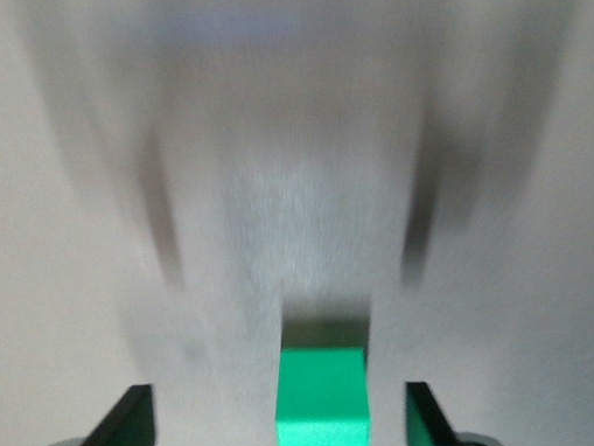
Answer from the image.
[request] Please report the distance between the lens and pixel (334,105). Roughly is fine.
[reply] 14 cm.
[request] Locate a green cube and estimate the distance from the camera (cm).
[reply] (323,411), 17 cm
